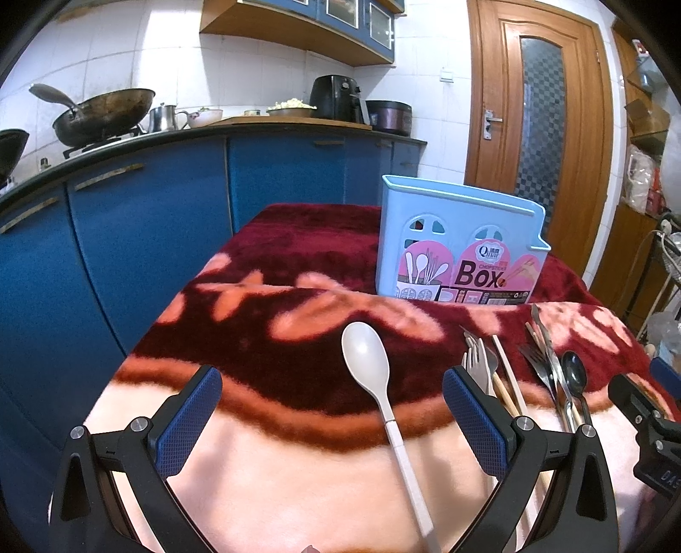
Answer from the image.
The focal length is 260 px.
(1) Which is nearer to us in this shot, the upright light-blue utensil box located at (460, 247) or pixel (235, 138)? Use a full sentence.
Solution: Of the upright light-blue utensil box located at (460, 247) and pixel (235, 138), the one in front from the camera's view is the upright light-blue utensil box located at (460, 247).
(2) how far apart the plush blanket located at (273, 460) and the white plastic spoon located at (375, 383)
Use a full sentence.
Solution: The distance from the plush blanket located at (273, 460) to the white plastic spoon located at (375, 383) is 0.074 m.
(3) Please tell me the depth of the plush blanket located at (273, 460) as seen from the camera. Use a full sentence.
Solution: Relative to the camera, the plush blanket located at (273, 460) sits at a depth of 0.113 m.
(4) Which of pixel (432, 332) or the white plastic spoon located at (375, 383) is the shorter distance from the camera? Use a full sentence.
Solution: In the depth comparison of pixel (432, 332) and the white plastic spoon located at (375, 383), the closer one is the white plastic spoon located at (375, 383).
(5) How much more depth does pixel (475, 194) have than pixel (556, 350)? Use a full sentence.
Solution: From the viewpoint, pixel (475, 194) is farther than pixel (556, 350) by approximately 0.069 m.
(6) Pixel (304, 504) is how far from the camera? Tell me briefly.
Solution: The z-distance from the camera to pixel (304, 504) is 0.094 m.
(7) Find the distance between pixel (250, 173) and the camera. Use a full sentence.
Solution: From the viewpoint of this photo, pixel (250, 173) is 0.593 m away.
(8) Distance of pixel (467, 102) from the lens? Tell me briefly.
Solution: Pixel (467, 102) sits 1.040 m from the camera.
